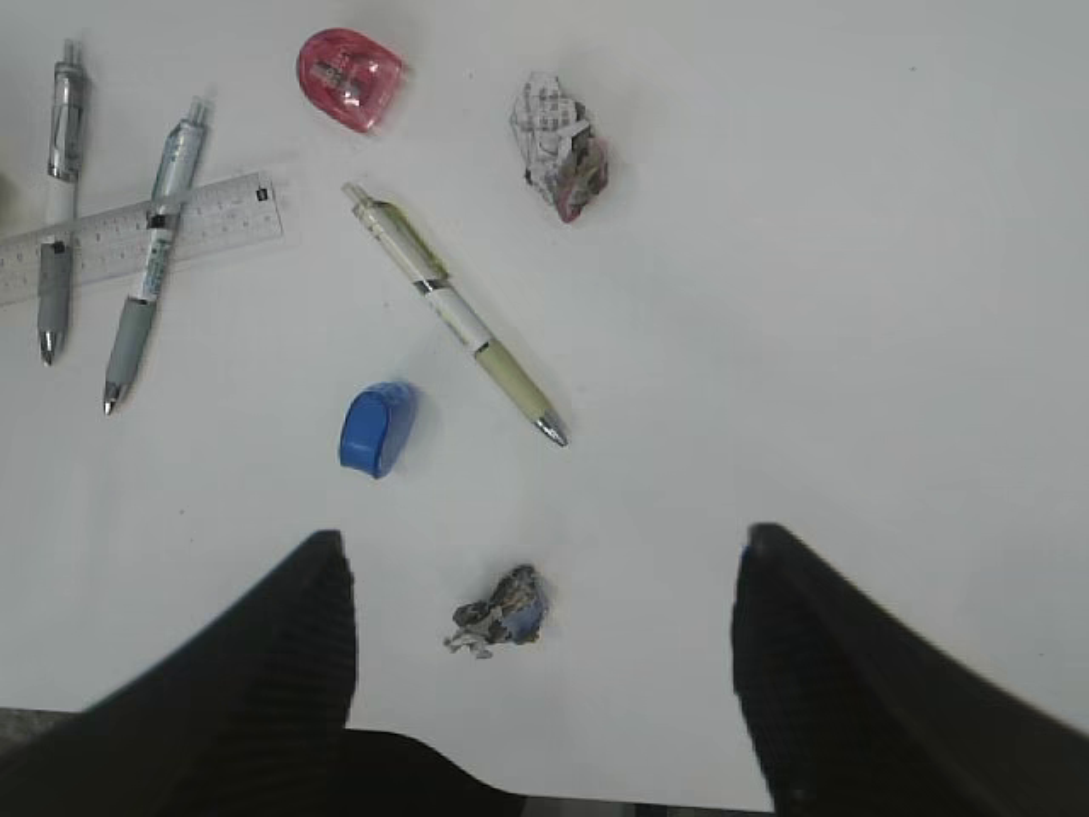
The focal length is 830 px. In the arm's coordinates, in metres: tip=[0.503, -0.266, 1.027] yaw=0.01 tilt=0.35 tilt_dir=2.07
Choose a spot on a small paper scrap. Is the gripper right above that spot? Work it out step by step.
Small paper scrap: pixel (562, 148)
Where the gripper would land: (624, 370)
Error right in the picture ≈ -0.027 m
Error up in the picture ≈ 0.094 m
Picture right, in the arm's axes = (cos(yaw), sin(yaw)) = (cos(0.01), sin(0.01)) = (1.000, 0.010)
Picture up, in the arm's axes = (-sin(yaw), cos(yaw)) = (-0.010, 1.000)
Move = error right × picture right + error up × picture up = -0.027 × (1.000, 0.010) + 0.094 × (-0.010, 1.000) = (-0.028, 0.094) m
Goal = tip + move = (0.503, -0.266) + (-0.028, 0.094) = (0.475, -0.172) m
Length of the move = √((-0.028)² + 0.094²) = 0.098 m
Lined up (within 0.02 m)? 0.098 ≥ 0.02, so no
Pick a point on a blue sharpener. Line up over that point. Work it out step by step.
Blue sharpener: pixel (380, 417)
Where the gripper would land: (624, 370)
Error right in the picture ≈ -0.097 m
Error up in the picture ≈ -0.016 m
Picture right, in the arm's axes = (cos(yaw), sin(yaw)) = (cos(0.01), sin(0.01)) = (1.000, 0.010)
Picture up, in the arm's axes = (-sin(yaw), cos(yaw)) = (-0.010, 1.000)
Move = error right × picture right + error up × picture up = -0.097 × (1.000, 0.010) + (-0.016) × (-0.010, 1.000) = (-0.097, -0.017) m
Goal = tip + move = (0.503, -0.266) + (-0.097, -0.017) = (0.406, -0.283) m
Length of the move = √((-0.097)² + (-0.017)²) = 0.098 m
Lined up to begin with (within 0.02 m)? 0.098 ≥ 0.02, so no
